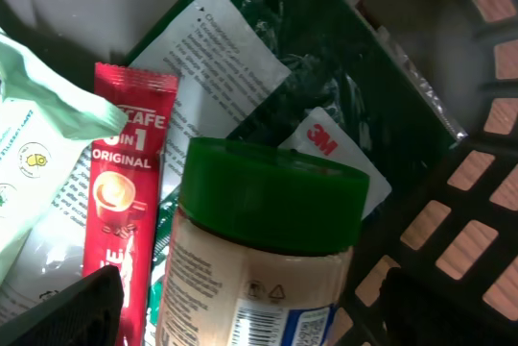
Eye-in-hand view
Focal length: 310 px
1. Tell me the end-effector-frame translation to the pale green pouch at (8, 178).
left: 8.8 cm, up: 2.1 cm and forward: 3.0 cm
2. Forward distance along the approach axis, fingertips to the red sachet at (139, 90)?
5.4 cm
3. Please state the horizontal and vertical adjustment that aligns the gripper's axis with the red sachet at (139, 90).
left: 4.3 cm and up: 4.7 cm
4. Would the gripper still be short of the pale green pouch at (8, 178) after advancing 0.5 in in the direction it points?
yes
